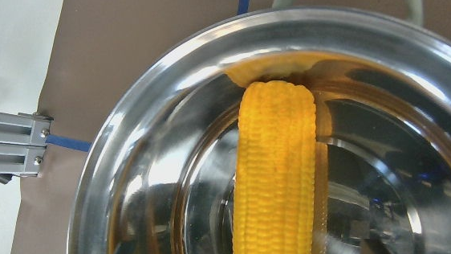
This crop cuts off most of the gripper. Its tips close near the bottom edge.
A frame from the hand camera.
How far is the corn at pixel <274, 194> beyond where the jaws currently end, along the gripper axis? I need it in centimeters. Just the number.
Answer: 4.6
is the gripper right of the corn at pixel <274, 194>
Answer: nope
